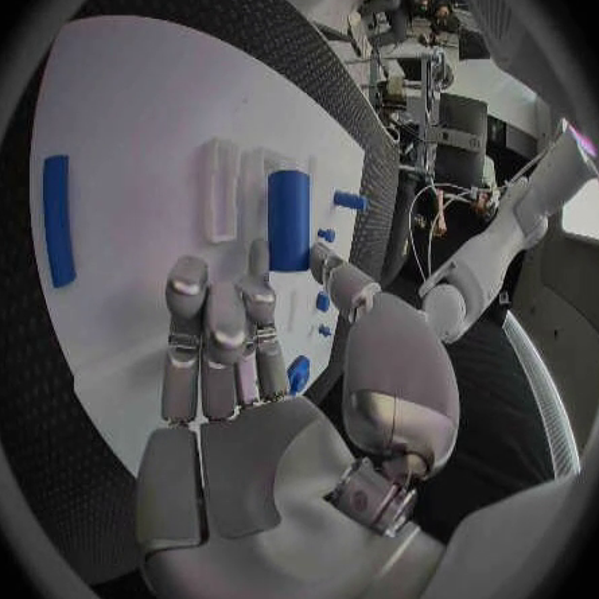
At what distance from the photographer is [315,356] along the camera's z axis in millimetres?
344

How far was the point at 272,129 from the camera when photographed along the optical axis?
130 mm

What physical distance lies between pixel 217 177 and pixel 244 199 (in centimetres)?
2.8

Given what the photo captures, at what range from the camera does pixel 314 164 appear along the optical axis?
0.589 feet

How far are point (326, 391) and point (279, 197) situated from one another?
0.46 metres

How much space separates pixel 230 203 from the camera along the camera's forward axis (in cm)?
12.0

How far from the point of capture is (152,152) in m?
0.07

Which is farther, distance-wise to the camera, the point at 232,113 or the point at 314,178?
the point at 314,178

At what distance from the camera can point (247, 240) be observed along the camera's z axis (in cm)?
14.6

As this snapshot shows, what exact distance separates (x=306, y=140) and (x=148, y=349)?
20.7 cm

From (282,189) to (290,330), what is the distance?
0.511ft

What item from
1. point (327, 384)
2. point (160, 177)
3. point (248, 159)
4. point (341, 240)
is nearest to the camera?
point (160, 177)

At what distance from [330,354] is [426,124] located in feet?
4.14

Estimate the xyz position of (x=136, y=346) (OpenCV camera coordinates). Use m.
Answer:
(-0.111, 0.027, 0.091)

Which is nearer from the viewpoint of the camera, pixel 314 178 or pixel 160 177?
pixel 160 177

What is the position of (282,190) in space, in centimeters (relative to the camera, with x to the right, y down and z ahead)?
(-1.2, -6.2, 12.0)

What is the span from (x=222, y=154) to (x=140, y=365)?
13.4 cm

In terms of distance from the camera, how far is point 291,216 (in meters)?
0.12

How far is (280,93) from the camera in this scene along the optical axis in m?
0.12

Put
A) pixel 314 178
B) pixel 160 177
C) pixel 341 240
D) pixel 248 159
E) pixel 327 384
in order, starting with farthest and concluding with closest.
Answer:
pixel 327 384, pixel 341 240, pixel 314 178, pixel 248 159, pixel 160 177

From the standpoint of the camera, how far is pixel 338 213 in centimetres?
25.3

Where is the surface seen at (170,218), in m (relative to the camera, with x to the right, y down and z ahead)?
(-0.083, -0.042, 0.094)
